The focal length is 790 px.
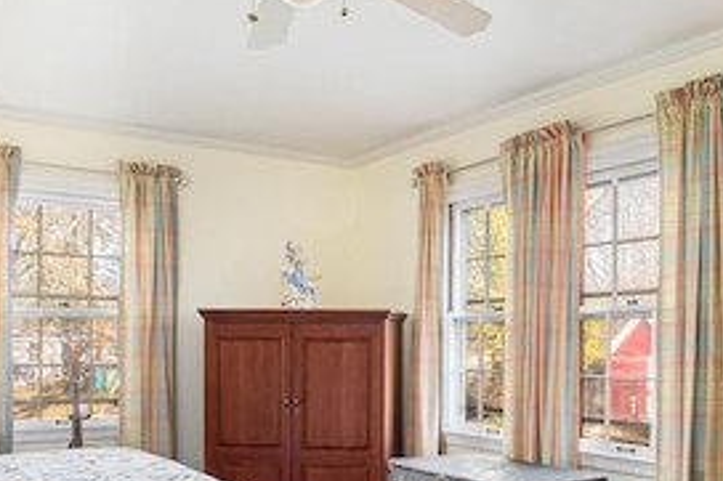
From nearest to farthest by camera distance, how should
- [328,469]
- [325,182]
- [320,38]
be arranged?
[320,38] < [328,469] < [325,182]

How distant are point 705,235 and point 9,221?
3.66 metres

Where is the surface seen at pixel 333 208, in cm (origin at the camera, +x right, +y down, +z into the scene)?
(-18, -20, 579)

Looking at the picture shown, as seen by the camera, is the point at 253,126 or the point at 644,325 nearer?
the point at 644,325

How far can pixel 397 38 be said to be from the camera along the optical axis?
3.60m

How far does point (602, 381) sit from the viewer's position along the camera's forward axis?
12.6 feet

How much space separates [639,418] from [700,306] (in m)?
0.74

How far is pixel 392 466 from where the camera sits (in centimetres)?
391

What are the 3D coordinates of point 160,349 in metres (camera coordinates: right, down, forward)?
(-1.19, 0.68, 4.88)

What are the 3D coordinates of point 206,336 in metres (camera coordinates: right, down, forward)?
(-0.92, 0.60, 4.85)

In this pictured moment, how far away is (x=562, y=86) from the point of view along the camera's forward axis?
409 centimetres

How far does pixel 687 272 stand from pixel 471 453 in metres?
1.85

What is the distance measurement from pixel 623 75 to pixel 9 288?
3460 millimetres

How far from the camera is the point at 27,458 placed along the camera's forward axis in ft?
10.8

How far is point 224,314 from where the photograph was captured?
189 inches

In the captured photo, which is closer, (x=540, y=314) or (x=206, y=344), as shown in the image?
(x=540, y=314)

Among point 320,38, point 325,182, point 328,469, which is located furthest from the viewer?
point 325,182

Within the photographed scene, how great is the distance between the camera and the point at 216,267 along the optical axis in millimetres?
5298

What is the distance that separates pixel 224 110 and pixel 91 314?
148 centimetres

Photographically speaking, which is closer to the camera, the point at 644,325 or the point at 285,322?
the point at 644,325

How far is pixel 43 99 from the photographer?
15.1 ft

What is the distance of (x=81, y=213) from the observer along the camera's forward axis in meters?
5.08

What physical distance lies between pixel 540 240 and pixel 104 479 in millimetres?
2364
